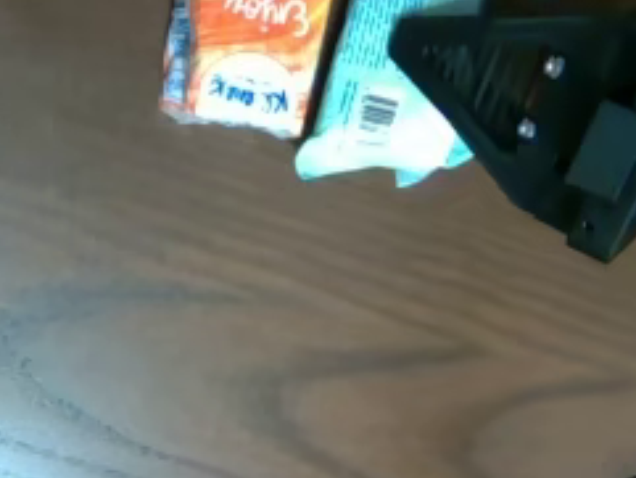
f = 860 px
Query: How far does the camera sit from the point at (418, 194)? Answer in a sentence.
Result: In camera coordinates, the point at (418, 194) has a depth of 37.1 centimeters.
Query: Based on this photo, what's the distance between the point at (3, 431) and the point at (125, 474)? Answer in a sentence.
Result: In the real scene, the point at (3, 431) and the point at (125, 474) are separated by 5.3 centimeters, point to point.
Query: How far into the scene is the point at (3, 431), counting from the camera? Answer in a sentence.
Result: In camera coordinates, the point at (3, 431) has a depth of 32.5 centimeters.
Query: Depth-wise, the point at (376, 365) or the point at (69, 202): which comes first? Answer in a sentence.
Result: In this photo, of the point at (376, 365) and the point at (69, 202), the one closer to the camera is the point at (69, 202).
Query: How far off is the point at (473, 463) from whoever took this picture? Answer in a sentence.
Result: In camera coordinates, the point at (473, 463) has a depth of 40.7 centimeters.
Query: How do the point at (125, 474) and the point at (544, 371) compare, which is closer to the camera? Answer in a sentence.
Result: When the point at (125, 474) and the point at (544, 371) are compared by distance to the camera, the closer is the point at (125, 474).
